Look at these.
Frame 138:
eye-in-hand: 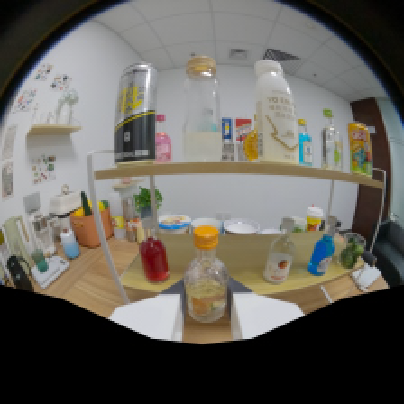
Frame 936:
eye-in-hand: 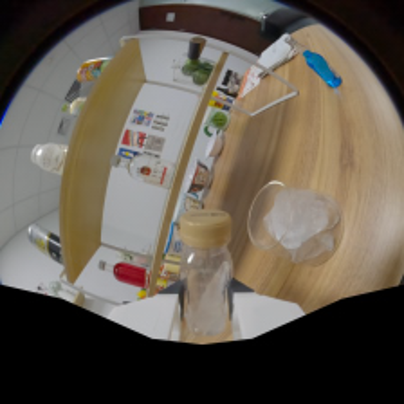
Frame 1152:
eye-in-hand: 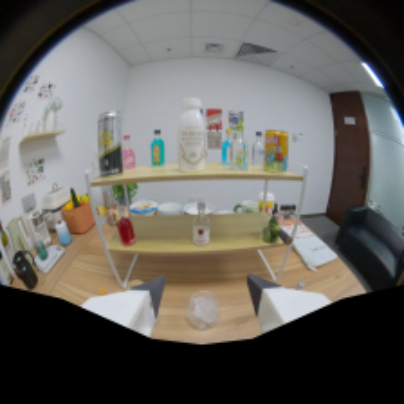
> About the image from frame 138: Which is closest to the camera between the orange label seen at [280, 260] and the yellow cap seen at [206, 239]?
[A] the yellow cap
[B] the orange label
A
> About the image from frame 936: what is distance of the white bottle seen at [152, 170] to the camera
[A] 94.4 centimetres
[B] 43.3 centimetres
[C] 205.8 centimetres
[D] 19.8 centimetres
D
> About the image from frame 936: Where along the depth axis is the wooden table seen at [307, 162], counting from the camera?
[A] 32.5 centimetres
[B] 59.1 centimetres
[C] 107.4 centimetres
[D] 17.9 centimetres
D
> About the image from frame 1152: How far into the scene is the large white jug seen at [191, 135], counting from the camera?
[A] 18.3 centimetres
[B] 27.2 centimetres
B
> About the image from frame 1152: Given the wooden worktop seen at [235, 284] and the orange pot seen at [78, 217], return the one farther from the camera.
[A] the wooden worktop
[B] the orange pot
B
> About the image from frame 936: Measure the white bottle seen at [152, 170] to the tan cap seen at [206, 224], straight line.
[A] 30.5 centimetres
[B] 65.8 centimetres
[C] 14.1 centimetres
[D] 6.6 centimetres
C
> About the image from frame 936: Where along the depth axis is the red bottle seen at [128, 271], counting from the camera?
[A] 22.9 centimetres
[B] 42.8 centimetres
A
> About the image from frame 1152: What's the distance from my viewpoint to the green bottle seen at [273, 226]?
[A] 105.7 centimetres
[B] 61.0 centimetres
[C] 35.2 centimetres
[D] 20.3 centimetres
C
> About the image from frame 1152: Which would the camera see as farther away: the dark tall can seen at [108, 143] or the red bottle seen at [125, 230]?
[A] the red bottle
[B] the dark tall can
A
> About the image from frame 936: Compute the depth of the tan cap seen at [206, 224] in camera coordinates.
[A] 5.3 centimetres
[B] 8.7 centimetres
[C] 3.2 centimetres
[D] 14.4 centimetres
B
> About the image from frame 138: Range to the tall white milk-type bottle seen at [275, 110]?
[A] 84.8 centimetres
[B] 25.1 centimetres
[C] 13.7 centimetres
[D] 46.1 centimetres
C
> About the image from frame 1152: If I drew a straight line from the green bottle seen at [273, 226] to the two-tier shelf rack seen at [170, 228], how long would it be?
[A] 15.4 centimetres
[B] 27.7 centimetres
B
